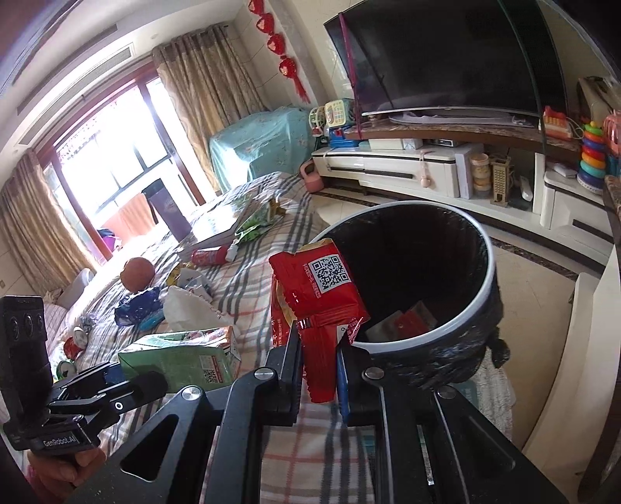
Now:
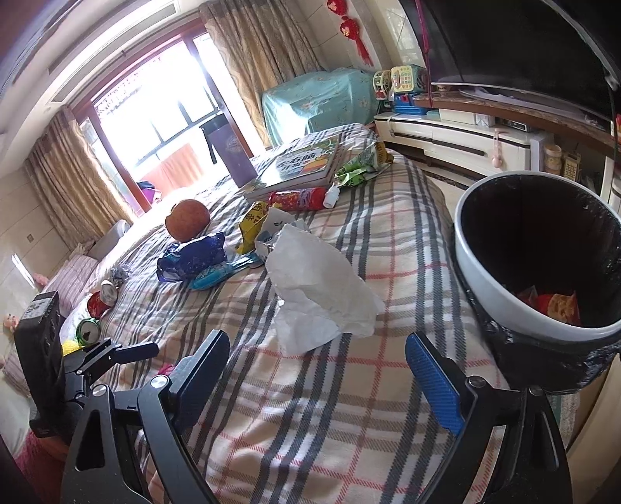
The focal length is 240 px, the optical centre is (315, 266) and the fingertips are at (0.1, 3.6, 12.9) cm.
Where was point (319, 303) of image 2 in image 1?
[189, 331]
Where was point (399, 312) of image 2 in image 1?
[250, 337]
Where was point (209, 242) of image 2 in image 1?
[148, 295]
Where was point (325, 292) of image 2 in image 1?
[193, 324]
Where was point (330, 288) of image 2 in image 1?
[196, 322]
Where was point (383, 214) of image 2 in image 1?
[259, 265]
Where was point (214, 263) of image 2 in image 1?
[153, 310]
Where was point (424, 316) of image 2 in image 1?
[260, 338]
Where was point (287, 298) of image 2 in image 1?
[173, 329]
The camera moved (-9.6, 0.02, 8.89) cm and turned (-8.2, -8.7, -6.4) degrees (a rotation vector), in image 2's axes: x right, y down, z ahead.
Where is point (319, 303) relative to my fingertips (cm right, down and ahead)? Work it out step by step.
In image 1: (189, 331)
Lens distortion: too large to triangulate
Depth ~ 13.8 cm
Right of the camera = (x - centre x) * depth / focal length = (319 - 315) * 13.8 / 240 = 0.2 cm
Down from the camera = (y - centre y) * depth / focal length = (303 - 266) * 13.8 / 240 = 2.1 cm
Offset = (right, down, depth) - fingertips = (0.2, 2.1, 13.8) - (0.1, 3.6, 12.9) = (0.1, -1.5, 0.9) cm
Between the fingers? maybe
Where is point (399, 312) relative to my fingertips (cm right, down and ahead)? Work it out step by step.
In image 1: (250, 337)
Lens distortion: too large to triangulate
Depth ~ 16.2 cm
Right of the camera ~ 6.0 cm
Down from the camera ~ 3.3 cm
Offset = (right, down, depth) - fingertips = (6.0, 3.3, 16.2) - (0.1, 3.6, 12.9) = (5.9, -0.3, 3.3) cm
Between the fingers? no
